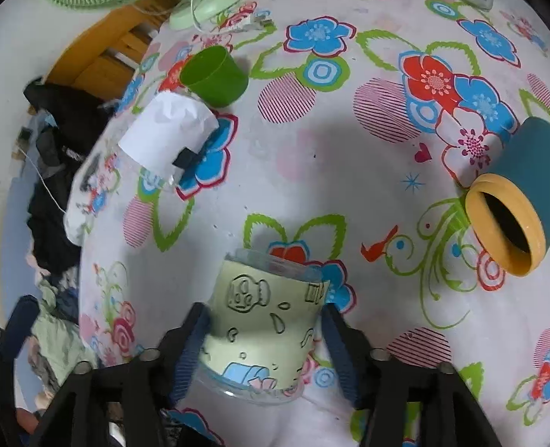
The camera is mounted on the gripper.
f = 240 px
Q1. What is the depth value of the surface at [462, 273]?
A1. That's 12.1 centimetres.

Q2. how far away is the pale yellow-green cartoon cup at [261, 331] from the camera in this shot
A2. About 10.1 centimetres from the camera.

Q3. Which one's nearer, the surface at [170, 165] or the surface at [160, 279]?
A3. Looks like the surface at [170, 165].

